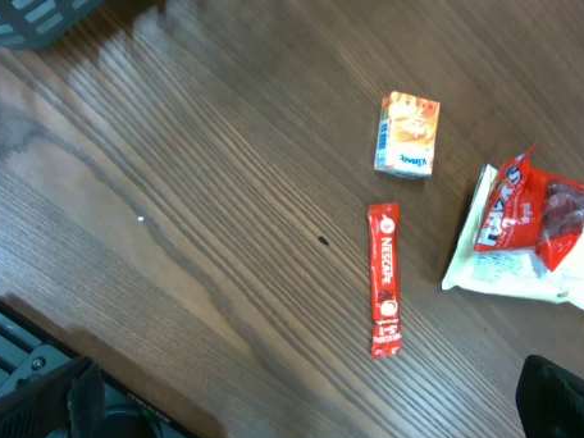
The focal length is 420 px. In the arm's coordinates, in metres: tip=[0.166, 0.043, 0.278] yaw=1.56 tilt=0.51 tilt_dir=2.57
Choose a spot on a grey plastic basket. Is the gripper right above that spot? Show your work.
Grey plastic basket: at (21, 24)
Spot straight below the gripper: (217, 258)
Gap right in the picture ≈ -0.132 m
Gap up in the picture ≈ 0.162 m
Picture right, in the arm's axes = (cos(yaw), sin(yaw)) = (cos(1.56), sin(1.56)) = (0.011, 1.000)
Picture up, in the arm's axes = (-sin(yaw), cos(yaw)) = (-1.000, 0.011)
Move = gap right * picture right + gap up * picture up = -0.132 * (0.011, 1.000) + 0.162 * (-1.000, 0.011) = (-0.163, -0.130) m
Goal = tip + move = (0.166, 0.043) + (-0.163, -0.130) = (0.003, -0.087) m
Length of the move = sqrt((-0.163)^2 + (-0.130)^2) = 0.208 m
Lined up (within 0.02 m)? 0.208 >= 0.02, so no
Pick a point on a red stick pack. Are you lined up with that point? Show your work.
Red stick pack: at (384, 213)
Spot straight below the gripper: (217, 258)
Gap right in the picture ≈ 0.162 m
Gap up in the picture ≈ 0.043 m
Picture right, in the arm's axes = (cos(yaw), sin(yaw)) = (cos(1.56), sin(1.56)) = (0.011, 1.000)
Picture up, in the arm's axes = (-sin(yaw), cos(yaw)) = (-1.000, 0.011)
Move = gap right * picture right + gap up * picture up = 0.162 * (0.011, 1.000) + 0.043 * (-1.000, 0.011) = (-0.041, 0.162) m
Goal = tip + move = (0.166, 0.043) + (-0.041, 0.162) = (0.125, 0.205) m
Length of the move = sqrt((-0.041)^2 + 0.162^2) = 0.167 m
Lined up (within 0.02 m)? 0.167 >= 0.02, so no
